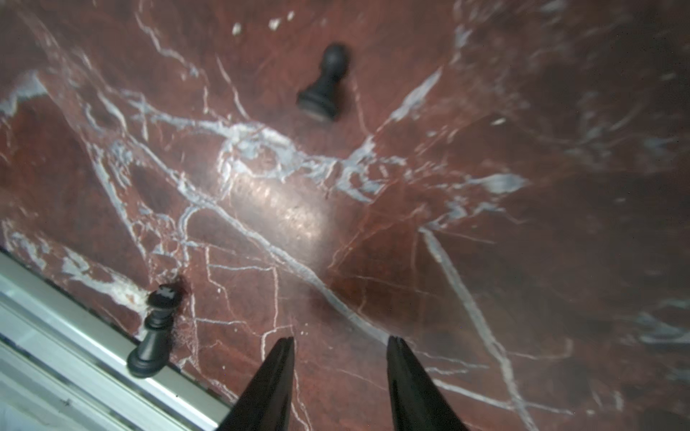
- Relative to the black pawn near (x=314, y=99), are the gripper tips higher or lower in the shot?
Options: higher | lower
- lower
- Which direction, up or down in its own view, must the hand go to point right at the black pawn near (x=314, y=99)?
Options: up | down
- up
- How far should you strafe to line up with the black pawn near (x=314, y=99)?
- left by 0.9 cm
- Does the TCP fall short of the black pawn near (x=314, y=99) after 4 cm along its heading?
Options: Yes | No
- No
